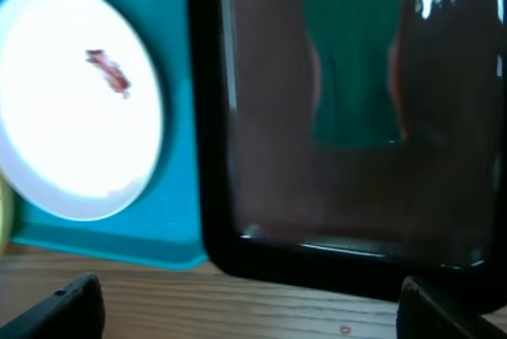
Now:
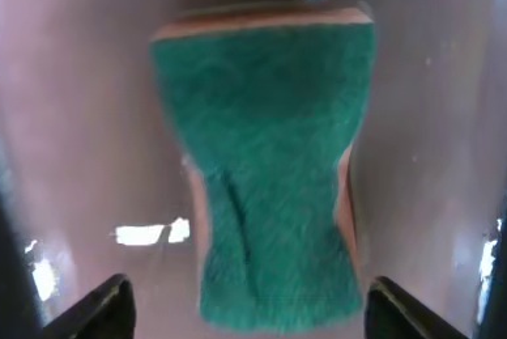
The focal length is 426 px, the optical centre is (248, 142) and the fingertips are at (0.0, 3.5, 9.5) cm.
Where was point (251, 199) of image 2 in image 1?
[340, 66]
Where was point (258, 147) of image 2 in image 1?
[345, 39]
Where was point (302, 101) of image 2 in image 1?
[366, 15]
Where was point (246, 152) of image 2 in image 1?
[339, 42]
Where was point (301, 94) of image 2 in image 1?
[365, 12]
